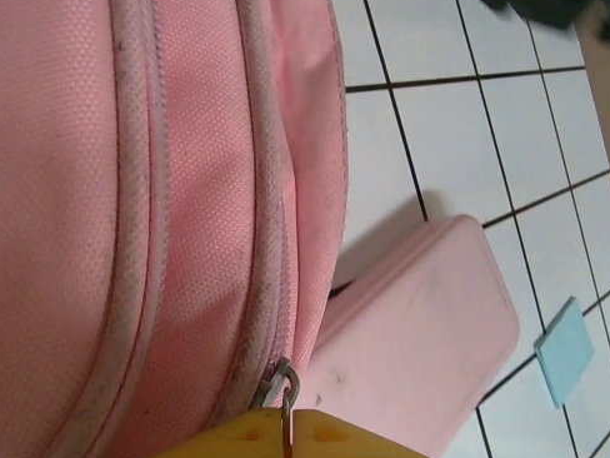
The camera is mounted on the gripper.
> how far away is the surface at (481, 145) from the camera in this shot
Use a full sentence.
The surface at (481, 145) sits 35.4 cm from the camera.
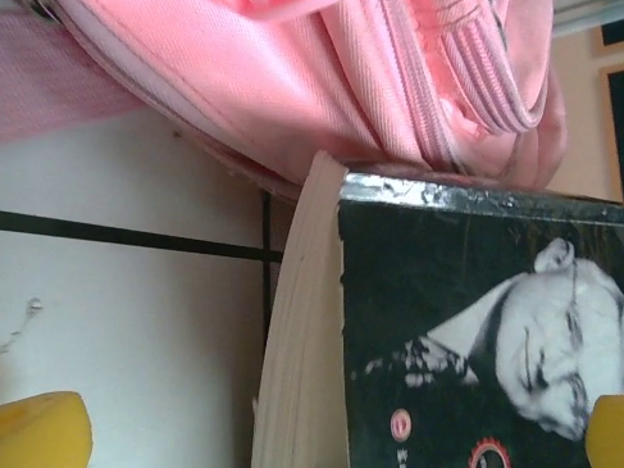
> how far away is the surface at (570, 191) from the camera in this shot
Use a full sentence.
The surface at (570, 191) sits 71.8 cm from the camera.
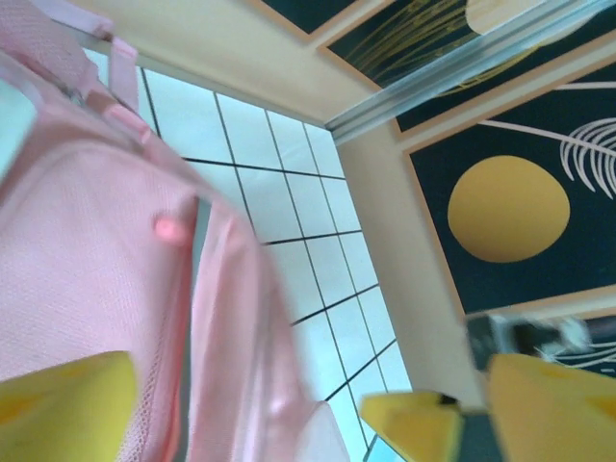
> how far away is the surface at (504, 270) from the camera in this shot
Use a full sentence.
The surface at (504, 270) sits 63.4 cm from the camera.
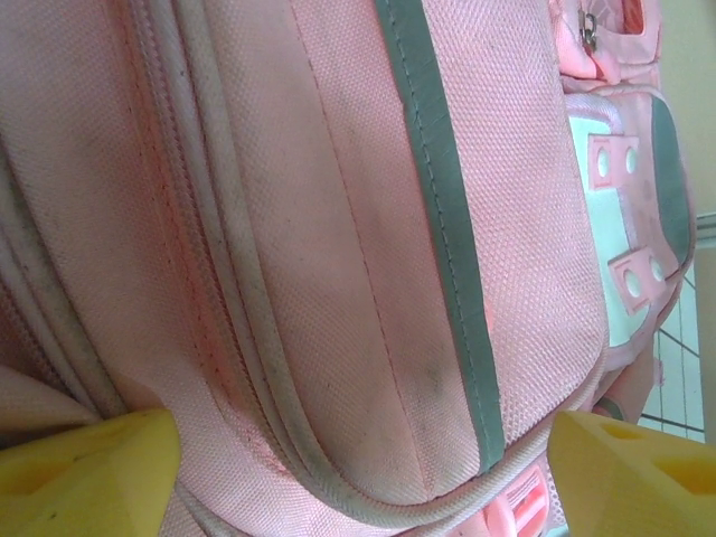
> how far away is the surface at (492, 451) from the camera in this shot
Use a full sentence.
The surface at (492, 451) sits 11.7 cm from the camera.
